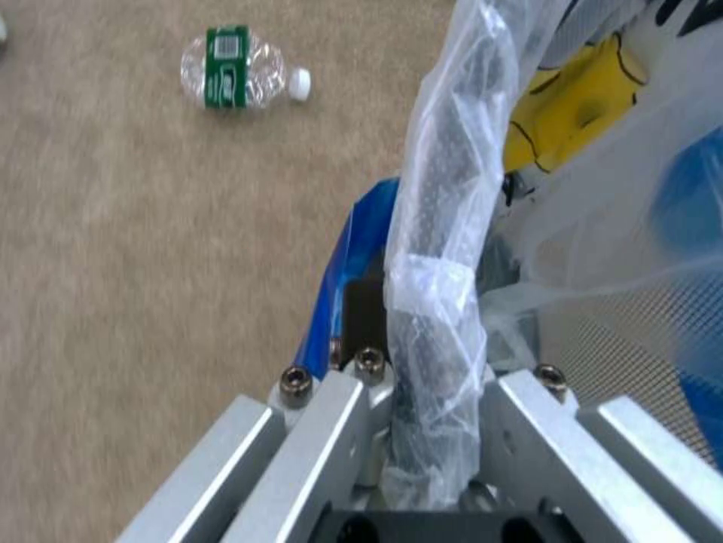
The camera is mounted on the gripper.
Tell me which of pixel (x=606, y=50) and pixel (x=234, y=344) sits nearer to the lens.
Answer: pixel (x=606, y=50)
How far off is the bottle located at (x=242, y=67) from whoever took this picture?
Answer: around 46.1 centimetres
How far is pixel (x=622, y=424) from me, looking through this camera?
Answer: around 7.8 centimetres
